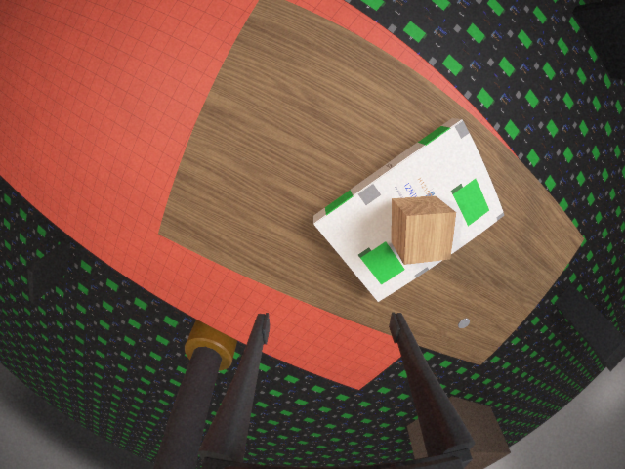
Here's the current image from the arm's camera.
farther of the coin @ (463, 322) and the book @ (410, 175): coin
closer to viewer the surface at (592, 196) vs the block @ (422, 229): block @ (422, 229)
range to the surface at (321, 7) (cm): 26
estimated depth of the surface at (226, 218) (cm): 37
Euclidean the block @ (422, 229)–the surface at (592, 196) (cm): 179
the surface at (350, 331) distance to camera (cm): 45
